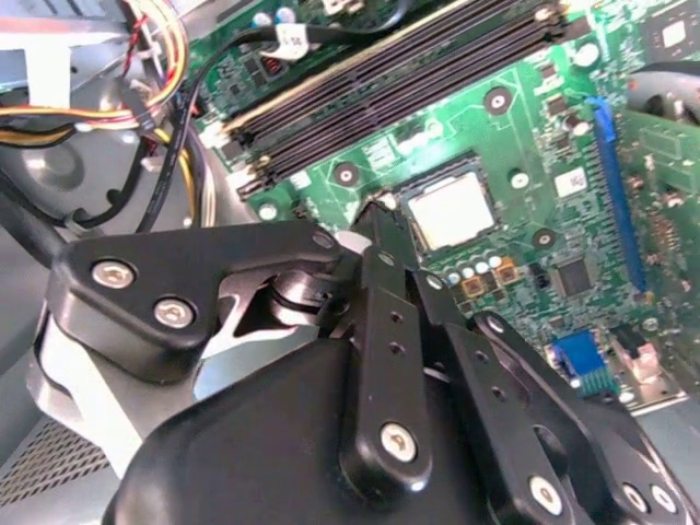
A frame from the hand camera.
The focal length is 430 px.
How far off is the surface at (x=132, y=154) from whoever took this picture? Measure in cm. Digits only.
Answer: 22
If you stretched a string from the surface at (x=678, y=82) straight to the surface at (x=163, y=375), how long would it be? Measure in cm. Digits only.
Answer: 17
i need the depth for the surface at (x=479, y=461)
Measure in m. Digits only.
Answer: 0.07
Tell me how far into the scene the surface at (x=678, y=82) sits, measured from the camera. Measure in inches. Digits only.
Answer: 5
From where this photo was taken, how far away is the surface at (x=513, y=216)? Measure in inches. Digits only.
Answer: 9
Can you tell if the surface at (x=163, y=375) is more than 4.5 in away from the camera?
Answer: no
